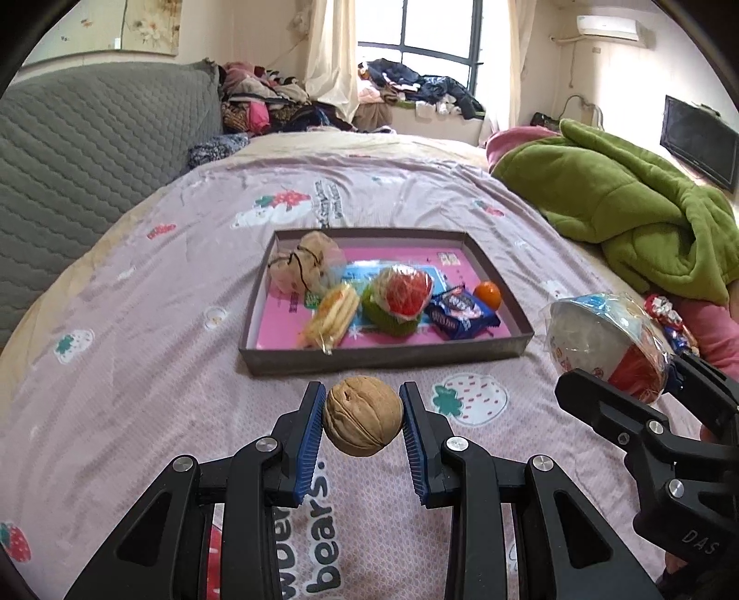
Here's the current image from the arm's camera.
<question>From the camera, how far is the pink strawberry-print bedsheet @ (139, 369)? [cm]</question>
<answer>22.6 centimeters</answer>
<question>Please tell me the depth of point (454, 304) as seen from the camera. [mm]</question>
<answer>299 millimeters</answer>
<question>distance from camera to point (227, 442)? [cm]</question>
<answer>19.6 centimeters</answer>
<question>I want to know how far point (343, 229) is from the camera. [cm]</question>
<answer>40.5 centimeters</answer>
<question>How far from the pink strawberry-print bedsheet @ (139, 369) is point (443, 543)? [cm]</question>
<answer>31.7 centimeters</answer>
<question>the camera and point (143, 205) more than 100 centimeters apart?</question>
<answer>Nope</answer>
